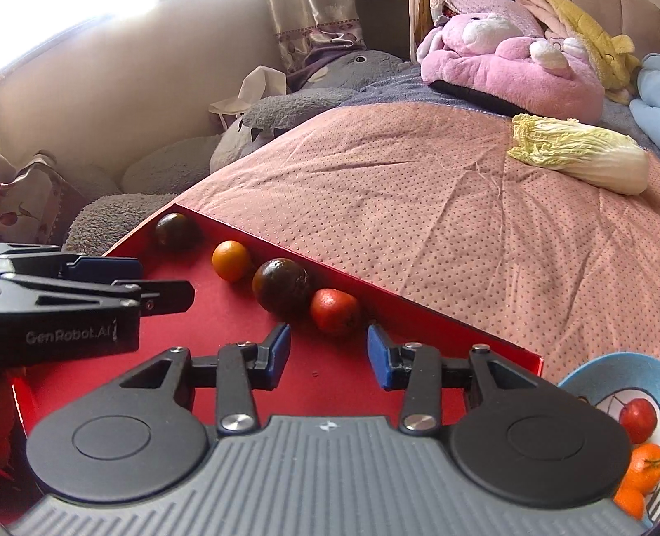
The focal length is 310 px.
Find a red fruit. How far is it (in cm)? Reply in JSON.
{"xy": [333, 309], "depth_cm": 18.1}
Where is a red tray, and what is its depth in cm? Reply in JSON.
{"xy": [328, 378], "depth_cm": 17.6}
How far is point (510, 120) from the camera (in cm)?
39.3
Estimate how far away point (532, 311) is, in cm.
18.5
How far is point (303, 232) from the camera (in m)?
0.273
